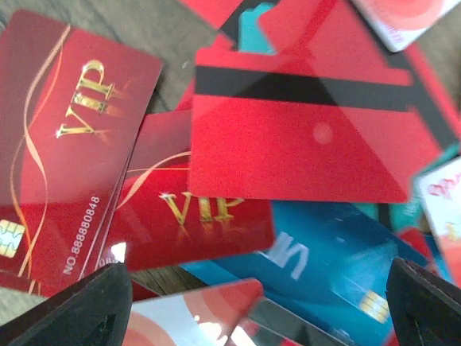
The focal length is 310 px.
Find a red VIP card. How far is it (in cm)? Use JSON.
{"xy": [76, 88], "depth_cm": 10.9}
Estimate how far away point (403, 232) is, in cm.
12.5
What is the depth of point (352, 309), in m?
0.117
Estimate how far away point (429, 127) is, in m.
0.131
